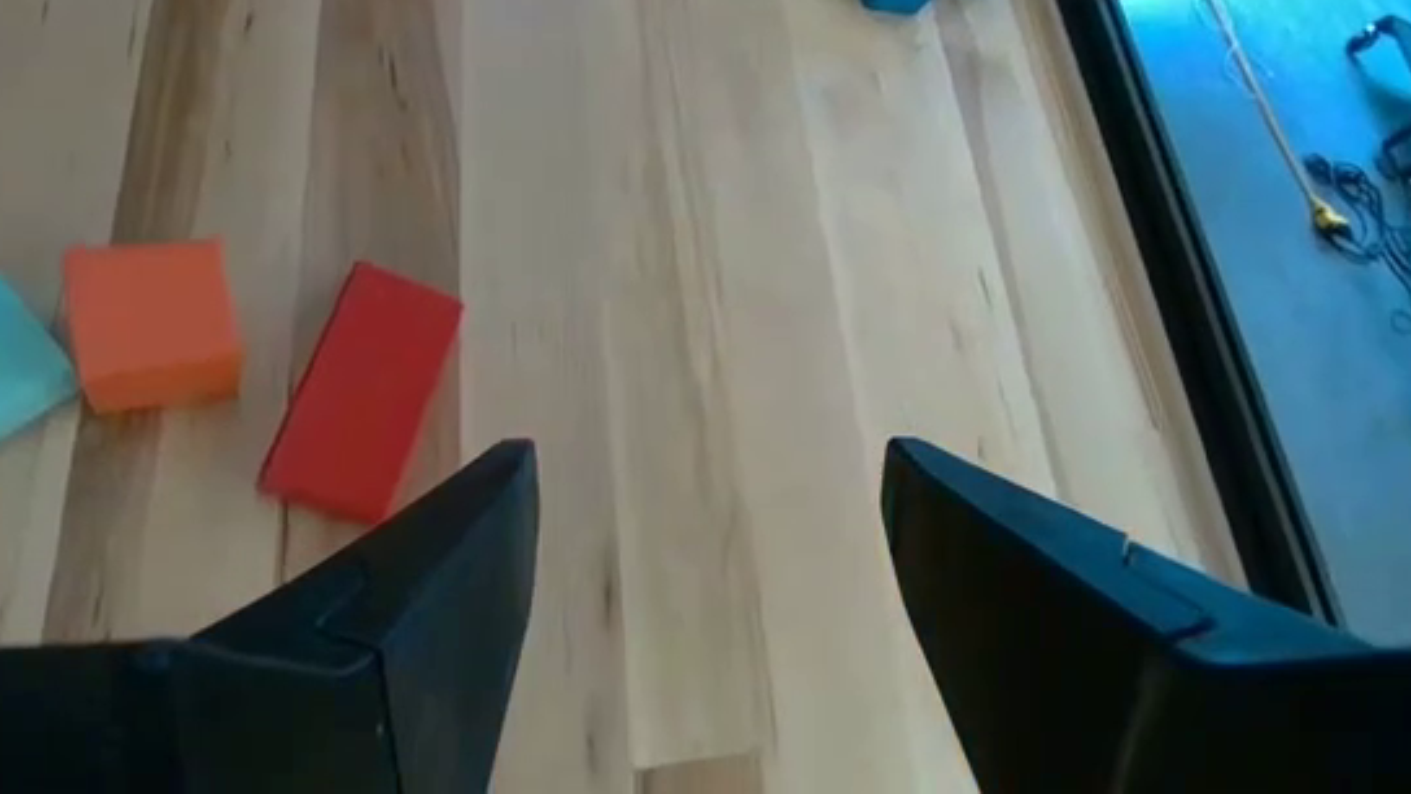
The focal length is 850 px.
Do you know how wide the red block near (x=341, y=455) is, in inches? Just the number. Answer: 1.2
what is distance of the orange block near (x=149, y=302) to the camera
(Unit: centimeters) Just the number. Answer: 17.9
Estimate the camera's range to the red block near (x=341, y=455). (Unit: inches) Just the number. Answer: 7.8
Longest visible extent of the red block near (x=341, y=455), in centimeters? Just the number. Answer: 6.1
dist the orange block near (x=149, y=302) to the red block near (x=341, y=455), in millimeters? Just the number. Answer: 53
